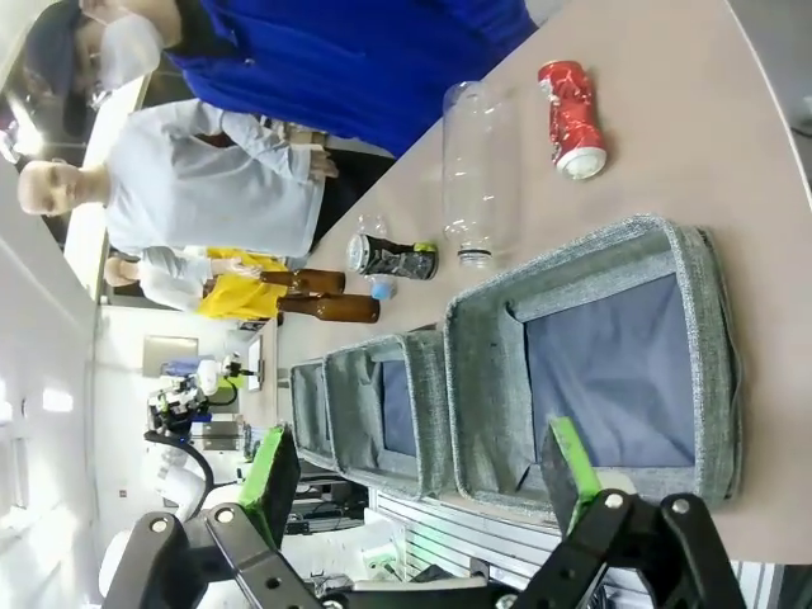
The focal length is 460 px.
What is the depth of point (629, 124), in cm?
38.2
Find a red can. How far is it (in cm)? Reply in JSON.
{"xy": [579, 149], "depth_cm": 39.1}
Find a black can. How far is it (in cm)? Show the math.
Position in the image: (371, 254)
Edges: (348, 252), (437, 264)
Apparent size = √((437 - 348)² + (264 - 252)²) = 90 px
Actual size ≈ 13.4 cm
Depth = focal length × actual size / apparent size = 460 × 13.4 / 90 = 68.5 cm
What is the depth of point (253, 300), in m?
2.54
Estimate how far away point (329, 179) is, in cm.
116.7
